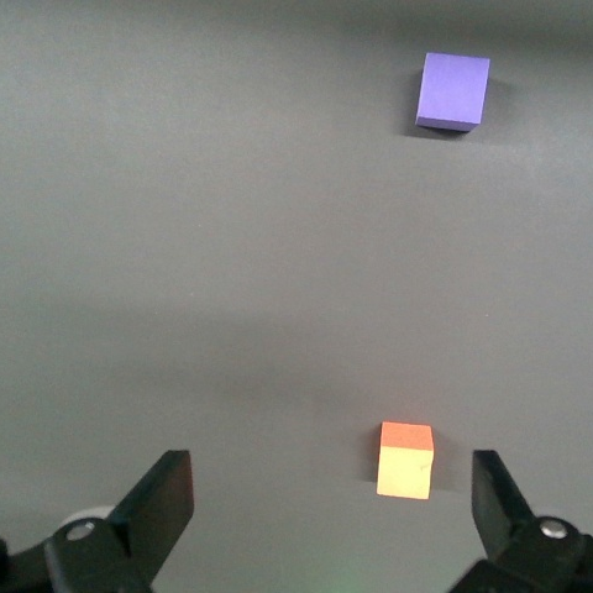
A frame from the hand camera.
[request] In the image, should the orange block near (407, 444) move up or down to reach the purple block near (454, 79)? Return JSON.
[reply] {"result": "up"}
[request] Is the orange block near (407, 444) narrow enough for the fingers, given they open to 0.03 meters? Return JSON.
[reply] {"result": false}
[request] For the purple block near (454, 79) to end up horizontally centred in the image, which way sideways does it need to move? Return JSON.
[reply] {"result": "left"}
